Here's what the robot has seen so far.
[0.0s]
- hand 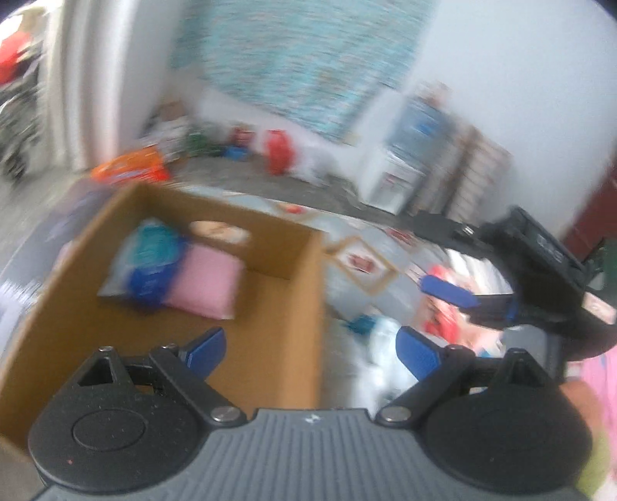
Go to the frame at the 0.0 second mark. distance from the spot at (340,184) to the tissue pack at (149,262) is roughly 5 ft
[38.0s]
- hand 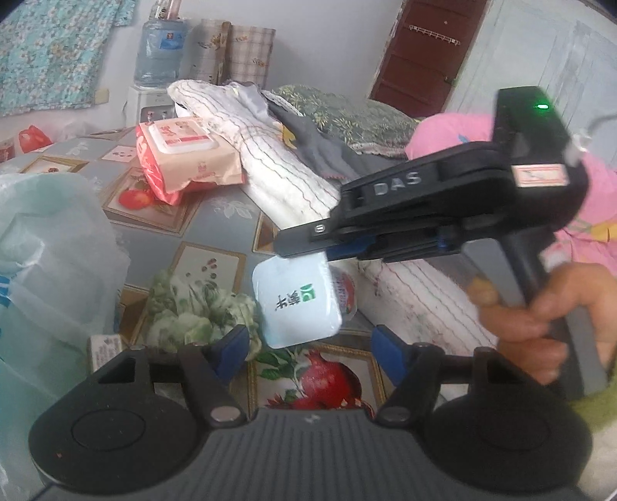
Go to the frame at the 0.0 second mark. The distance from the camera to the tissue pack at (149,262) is 1 ft.
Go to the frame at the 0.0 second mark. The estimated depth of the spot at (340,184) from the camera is 6 ft.
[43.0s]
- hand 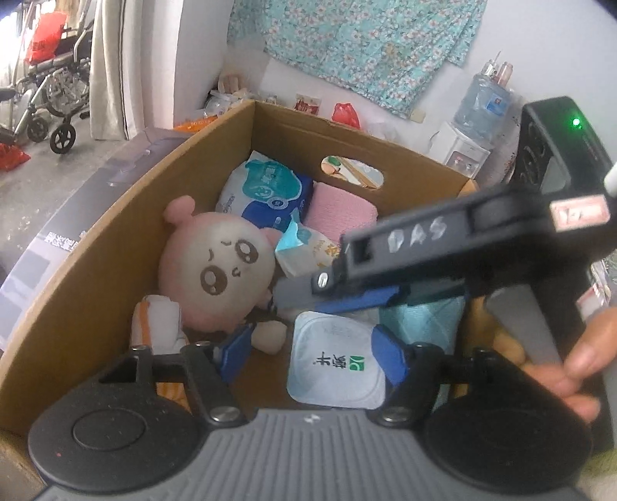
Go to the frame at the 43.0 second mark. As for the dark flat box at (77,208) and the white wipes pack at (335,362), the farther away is the dark flat box.
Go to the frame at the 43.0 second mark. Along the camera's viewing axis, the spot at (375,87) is 5 ft out.
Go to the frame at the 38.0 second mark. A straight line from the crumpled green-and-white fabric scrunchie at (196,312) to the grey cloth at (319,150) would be 1 ft long.
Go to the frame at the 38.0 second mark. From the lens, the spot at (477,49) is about 5 ft away.
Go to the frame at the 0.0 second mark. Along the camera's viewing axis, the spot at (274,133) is 5 ft out.
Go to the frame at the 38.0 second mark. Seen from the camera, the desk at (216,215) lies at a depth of 1 ft.
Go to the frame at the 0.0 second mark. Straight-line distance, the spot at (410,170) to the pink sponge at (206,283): 5 ft.
